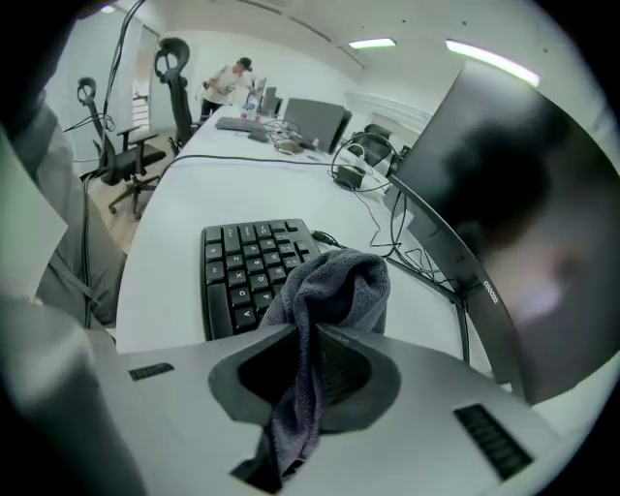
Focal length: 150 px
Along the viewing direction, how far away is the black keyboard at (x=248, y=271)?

13.6 cm.

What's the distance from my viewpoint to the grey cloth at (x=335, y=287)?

9.8 cm.

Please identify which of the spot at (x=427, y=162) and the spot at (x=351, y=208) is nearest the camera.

The spot at (x=427, y=162).

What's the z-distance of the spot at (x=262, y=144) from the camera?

48.6 cm.

